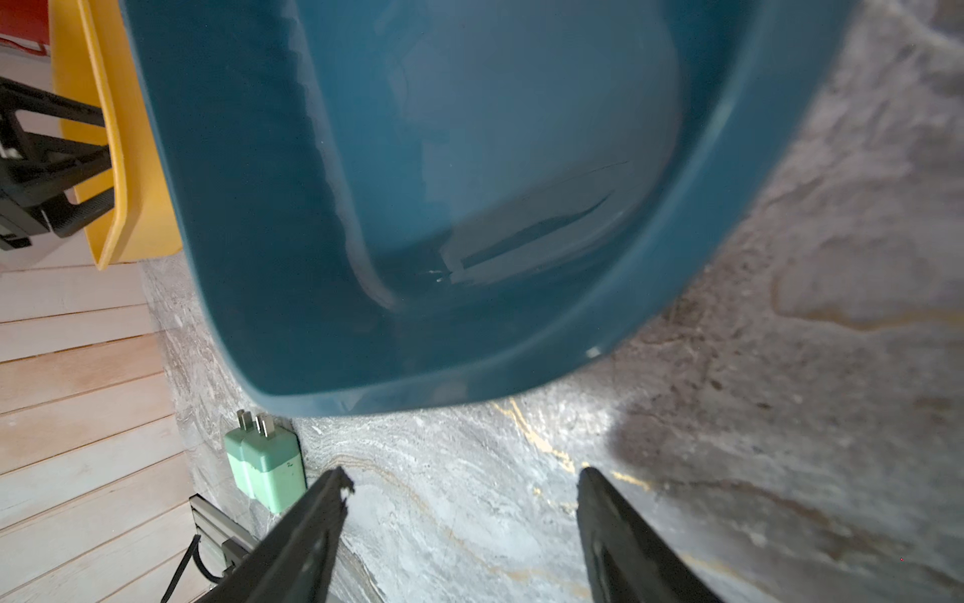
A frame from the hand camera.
(1) how far ahead along the gripper direction is the dark blue plastic storage bin seen at column 460, row 181
Solution: 66 mm.
(2) Tell me the end-effector-frame translation to the yellow tray seen at column 135, row 229.
Solution: Left: 220 mm, up: 26 mm and forward: 154 mm.
(3) Where is the green plug seen at column 269, row 446 left-right relative to the gripper fingers, and how far?
Solution: Left: 141 mm.
(4) Across and up/down, how far is the dark blue plastic storage bin seen at column 460, row 181 from where the TCP is pointing?
Solution: Left: 3 mm and up: 68 mm.
(5) How far ahead of the fingertips, in the direction they point, is the green plug seen at column 269, row 446?
Solution: 107 mm.
